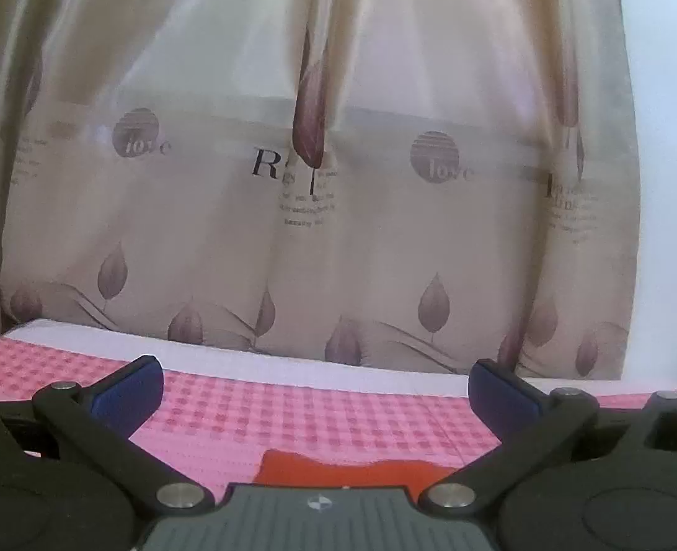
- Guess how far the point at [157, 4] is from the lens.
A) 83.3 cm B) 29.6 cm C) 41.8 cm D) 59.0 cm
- D
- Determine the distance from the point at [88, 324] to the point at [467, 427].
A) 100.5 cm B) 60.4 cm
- B
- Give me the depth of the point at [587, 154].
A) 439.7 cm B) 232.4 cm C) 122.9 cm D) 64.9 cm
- D
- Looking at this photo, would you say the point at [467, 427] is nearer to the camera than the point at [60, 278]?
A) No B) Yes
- B
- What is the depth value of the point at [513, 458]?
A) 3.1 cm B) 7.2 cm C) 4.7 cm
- B
